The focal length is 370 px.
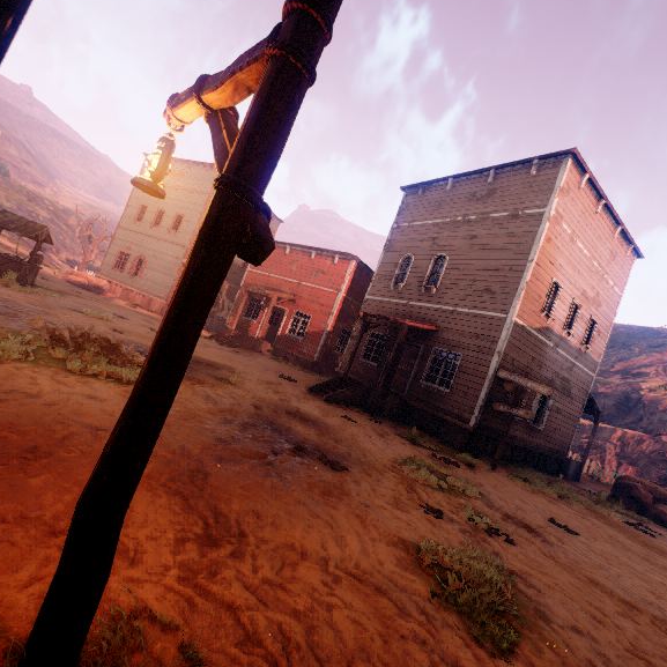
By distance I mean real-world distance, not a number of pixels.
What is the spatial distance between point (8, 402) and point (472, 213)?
1592cm

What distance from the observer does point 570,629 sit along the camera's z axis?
3.72 metres

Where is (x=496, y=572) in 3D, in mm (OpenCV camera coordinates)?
(1867, 2738, 4234)

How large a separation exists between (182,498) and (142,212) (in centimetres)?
2996

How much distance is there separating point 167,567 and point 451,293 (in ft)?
46.6

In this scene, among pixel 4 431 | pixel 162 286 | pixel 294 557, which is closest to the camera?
pixel 294 557

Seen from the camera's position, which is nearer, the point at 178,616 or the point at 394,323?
the point at 178,616

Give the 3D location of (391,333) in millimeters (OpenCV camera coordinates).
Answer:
(2643, -6, 16894)

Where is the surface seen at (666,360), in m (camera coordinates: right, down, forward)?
(36.63, 2.91, 40.73)

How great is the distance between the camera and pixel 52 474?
3027 mm

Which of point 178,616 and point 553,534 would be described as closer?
point 178,616

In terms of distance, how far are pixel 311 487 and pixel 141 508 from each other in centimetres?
230

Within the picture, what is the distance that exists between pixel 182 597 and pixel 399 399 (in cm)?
1283

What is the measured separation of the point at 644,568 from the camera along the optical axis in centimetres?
720

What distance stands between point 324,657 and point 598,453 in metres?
28.4

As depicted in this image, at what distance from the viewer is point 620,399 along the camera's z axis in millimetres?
31885

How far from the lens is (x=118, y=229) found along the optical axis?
28.7m

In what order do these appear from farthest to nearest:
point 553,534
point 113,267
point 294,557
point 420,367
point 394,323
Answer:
1. point 113,267
2. point 420,367
3. point 394,323
4. point 553,534
5. point 294,557

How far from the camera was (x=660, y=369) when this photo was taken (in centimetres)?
3929

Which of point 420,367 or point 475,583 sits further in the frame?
point 420,367

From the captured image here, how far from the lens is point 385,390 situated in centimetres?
1588

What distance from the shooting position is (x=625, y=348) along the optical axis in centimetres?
4692

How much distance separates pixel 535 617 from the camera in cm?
369
